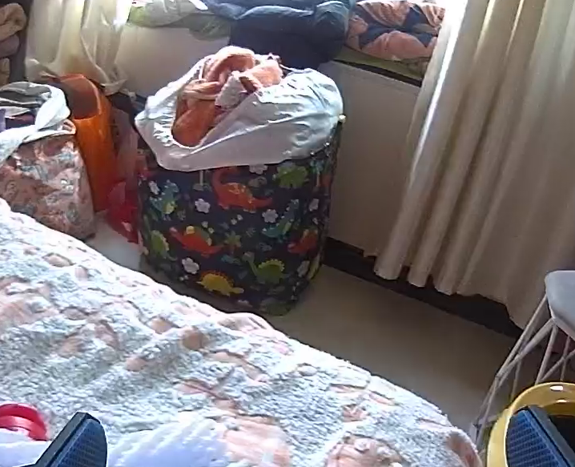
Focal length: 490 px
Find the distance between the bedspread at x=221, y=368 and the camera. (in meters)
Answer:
Around 0.34 m.
